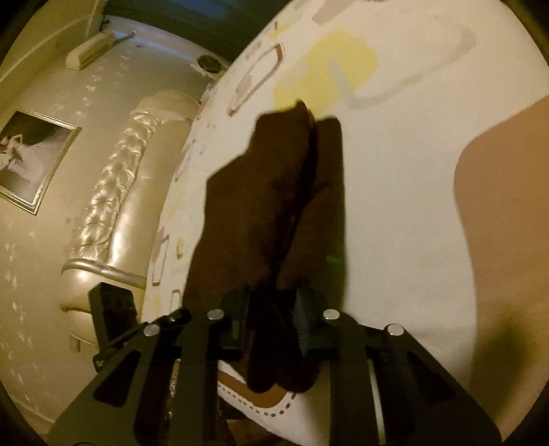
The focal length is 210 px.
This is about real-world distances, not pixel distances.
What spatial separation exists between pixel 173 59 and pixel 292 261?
2986 mm

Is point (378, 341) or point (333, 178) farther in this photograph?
point (333, 178)

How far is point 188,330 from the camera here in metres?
0.066

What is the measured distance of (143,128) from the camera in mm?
1273

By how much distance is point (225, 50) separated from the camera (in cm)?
206.1

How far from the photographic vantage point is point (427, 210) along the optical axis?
9.6 cm

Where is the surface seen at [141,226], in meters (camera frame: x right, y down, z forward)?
(-0.755, 0.029, 1.033)

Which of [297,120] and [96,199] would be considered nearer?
[297,120]

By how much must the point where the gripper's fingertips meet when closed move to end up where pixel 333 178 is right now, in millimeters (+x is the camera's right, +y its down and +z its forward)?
(43, -69, 23)

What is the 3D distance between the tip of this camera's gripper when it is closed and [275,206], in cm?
4.7

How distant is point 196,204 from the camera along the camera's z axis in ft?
1.655

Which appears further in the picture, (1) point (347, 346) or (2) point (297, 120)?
(2) point (297, 120)

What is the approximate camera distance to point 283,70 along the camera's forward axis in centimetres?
34.0

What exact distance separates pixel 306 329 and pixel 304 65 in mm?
358

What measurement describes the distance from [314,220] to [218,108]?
33.16 inches

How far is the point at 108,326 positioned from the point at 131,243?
99.6 centimetres

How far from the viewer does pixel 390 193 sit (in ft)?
0.390

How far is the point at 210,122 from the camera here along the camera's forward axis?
2.569ft

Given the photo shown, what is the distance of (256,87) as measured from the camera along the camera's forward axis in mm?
437

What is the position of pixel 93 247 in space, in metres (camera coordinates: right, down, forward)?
(-1.006, 0.149, 0.847)

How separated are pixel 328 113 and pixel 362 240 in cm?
14.0

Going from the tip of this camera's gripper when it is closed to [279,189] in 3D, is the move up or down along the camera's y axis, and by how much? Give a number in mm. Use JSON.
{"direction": "up", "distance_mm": 58}

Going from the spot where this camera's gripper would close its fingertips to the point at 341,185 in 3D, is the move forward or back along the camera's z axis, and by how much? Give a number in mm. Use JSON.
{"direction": "forward", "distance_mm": 24}

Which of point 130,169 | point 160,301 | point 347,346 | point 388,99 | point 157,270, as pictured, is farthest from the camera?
point 130,169

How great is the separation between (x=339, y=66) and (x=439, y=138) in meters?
0.176

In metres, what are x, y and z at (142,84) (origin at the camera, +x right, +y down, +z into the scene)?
(-1.376, -1.422, 1.524)

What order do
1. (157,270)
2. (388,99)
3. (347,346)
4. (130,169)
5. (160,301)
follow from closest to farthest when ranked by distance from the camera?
1. (347,346)
2. (388,99)
3. (160,301)
4. (157,270)
5. (130,169)
